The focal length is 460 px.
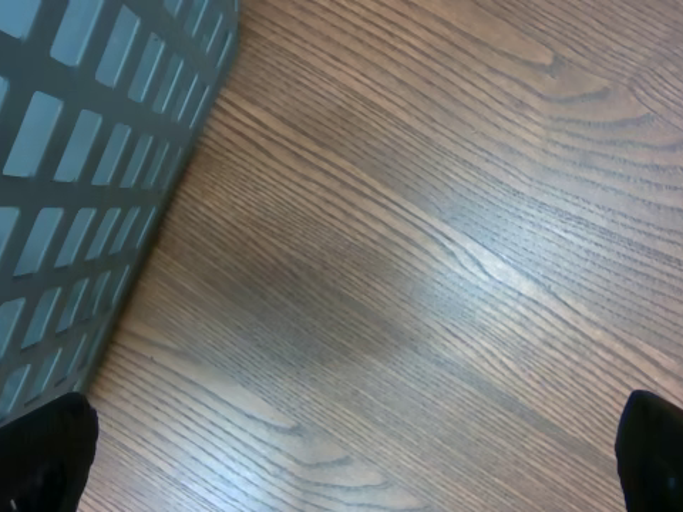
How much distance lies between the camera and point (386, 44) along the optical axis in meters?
0.29

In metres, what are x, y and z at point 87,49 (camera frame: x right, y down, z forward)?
(-0.079, -0.064, 0.143)

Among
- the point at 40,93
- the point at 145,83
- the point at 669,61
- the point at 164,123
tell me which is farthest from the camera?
the point at 669,61

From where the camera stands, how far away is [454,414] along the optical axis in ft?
0.98

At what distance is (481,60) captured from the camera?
0.28 metres

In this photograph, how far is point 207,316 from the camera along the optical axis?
0.31 m

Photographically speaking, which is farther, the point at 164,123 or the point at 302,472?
the point at 302,472

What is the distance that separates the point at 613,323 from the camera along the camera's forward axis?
287 millimetres

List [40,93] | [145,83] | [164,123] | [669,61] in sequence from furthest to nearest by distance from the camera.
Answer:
[669,61] > [164,123] > [145,83] > [40,93]

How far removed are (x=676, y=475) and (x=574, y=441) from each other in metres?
0.25

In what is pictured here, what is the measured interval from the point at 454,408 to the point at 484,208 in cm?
13.0

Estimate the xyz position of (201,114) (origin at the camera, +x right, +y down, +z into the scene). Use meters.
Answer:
(-0.084, -0.085, 0.277)

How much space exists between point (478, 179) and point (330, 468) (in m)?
0.21

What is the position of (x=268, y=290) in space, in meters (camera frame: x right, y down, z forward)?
(-0.048, 0.023, 0.302)

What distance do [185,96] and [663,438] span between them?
0.24m

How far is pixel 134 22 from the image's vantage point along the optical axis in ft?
0.53

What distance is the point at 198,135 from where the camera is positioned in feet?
0.95

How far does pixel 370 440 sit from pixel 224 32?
0.865 ft

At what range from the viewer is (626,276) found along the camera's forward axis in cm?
28.4

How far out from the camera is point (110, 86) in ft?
0.54

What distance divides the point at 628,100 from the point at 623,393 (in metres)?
0.18

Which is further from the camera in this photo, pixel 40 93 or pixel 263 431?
pixel 263 431

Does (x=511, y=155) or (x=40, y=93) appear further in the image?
(x=511, y=155)
